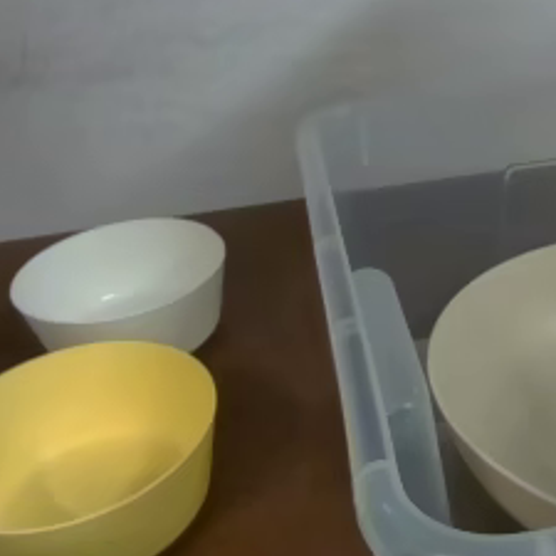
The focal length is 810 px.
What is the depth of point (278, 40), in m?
0.58
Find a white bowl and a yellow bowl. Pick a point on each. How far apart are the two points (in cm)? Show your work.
White bowl: pixel (119, 282), depth ≈ 49.9 cm
Yellow bowl: pixel (65, 458), depth ≈ 37.3 cm
Gap in the image plane ≈ 8.2 cm
Depth gap = 49.9 − 37.3 = 12.6 cm
Straight-line distance = √(gap in the image plane² + depth gap²) = √(8.2² + 12.6²) = 15.0 cm
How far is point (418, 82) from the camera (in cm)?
61.3
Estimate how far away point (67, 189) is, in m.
0.61
